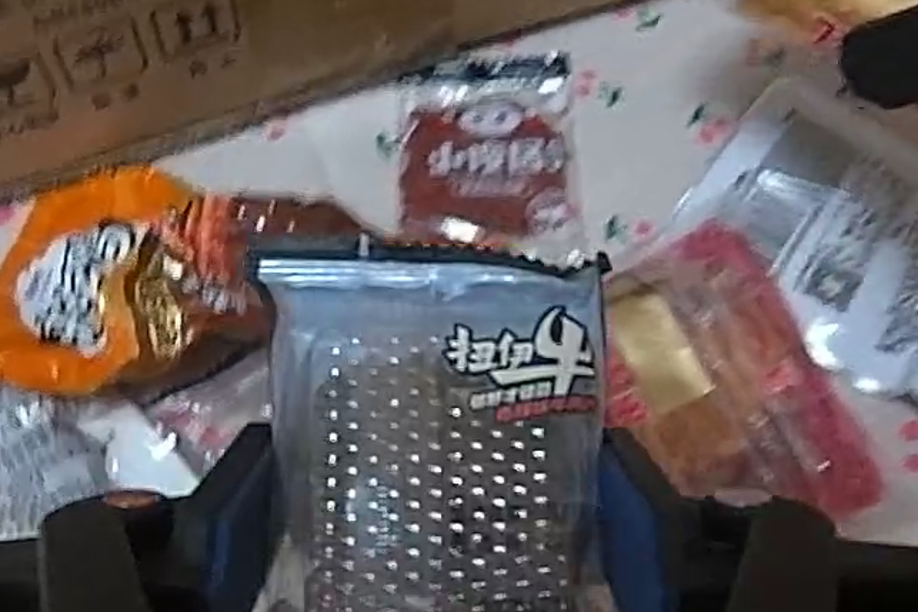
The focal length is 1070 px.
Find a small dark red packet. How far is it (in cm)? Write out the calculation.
Pixel: (490, 161)
Endpoints: (399, 155), (571, 155)
Apparent size = 571 - 399 = 172 px
Physical size ~ 4.5 cm
Depth = focal length * physical size / apparent size = 1070 * 4.5 / 172 = 28.0 cm
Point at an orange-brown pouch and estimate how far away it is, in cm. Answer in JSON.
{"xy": [104, 283], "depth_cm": 24.1}
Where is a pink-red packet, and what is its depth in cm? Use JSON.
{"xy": [740, 397], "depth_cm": 22.0}
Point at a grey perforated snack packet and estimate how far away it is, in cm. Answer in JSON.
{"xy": [433, 454], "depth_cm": 14.4}
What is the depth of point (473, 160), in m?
0.274
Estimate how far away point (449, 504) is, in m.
0.141
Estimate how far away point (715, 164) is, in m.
0.280
